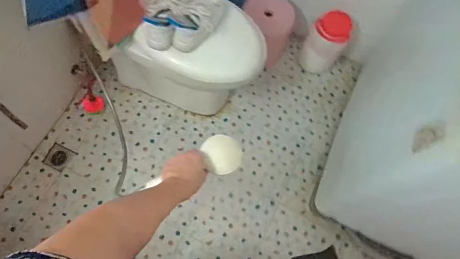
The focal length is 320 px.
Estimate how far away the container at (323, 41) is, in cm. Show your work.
Edge pixels: (342, 11), (309, 73)
True span ≈ 32.2 cm
Apparent span = sqrt((342 - 309)^2 + (73 - 11)^2) = 70 px
Depth = focal length * true span / apparent span = 320 * 32.2 / 70 = 147.2 cm
